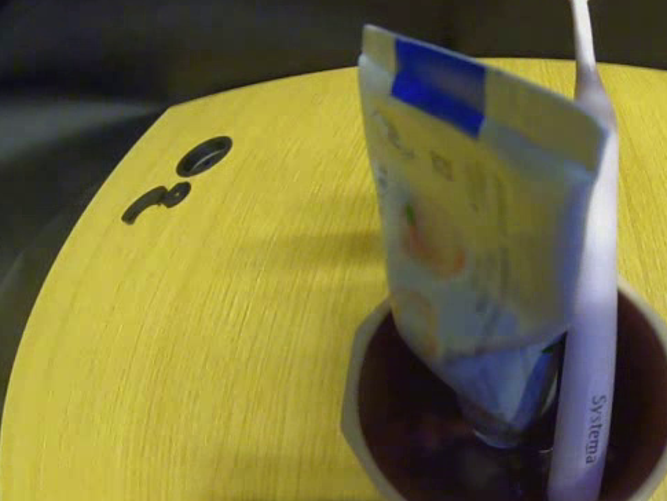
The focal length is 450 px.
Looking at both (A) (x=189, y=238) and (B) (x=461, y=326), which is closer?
(B) (x=461, y=326)

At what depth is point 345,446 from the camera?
179mm

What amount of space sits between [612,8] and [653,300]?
267mm

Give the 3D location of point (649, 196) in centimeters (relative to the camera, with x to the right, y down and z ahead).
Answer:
(17.7, -4.5, 20.8)

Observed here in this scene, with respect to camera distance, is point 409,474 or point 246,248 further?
point 246,248

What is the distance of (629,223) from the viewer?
0.20m

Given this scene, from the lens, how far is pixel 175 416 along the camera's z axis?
223mm

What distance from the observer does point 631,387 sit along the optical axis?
81mm

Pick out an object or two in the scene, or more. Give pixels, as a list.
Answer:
- cup (516, 436)

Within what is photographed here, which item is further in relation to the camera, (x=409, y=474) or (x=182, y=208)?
(x=182, y=208)

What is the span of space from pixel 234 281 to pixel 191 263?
0.155 feet

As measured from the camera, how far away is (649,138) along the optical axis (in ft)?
0.79

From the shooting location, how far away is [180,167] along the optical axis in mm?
390

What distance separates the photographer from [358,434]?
86 millimetres

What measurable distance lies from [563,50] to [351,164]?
21.5cm

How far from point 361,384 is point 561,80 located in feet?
1.09

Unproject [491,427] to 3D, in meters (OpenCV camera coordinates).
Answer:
(0.034, 0.045, 0.087)

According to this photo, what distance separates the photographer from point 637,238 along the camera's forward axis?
0.634 ft
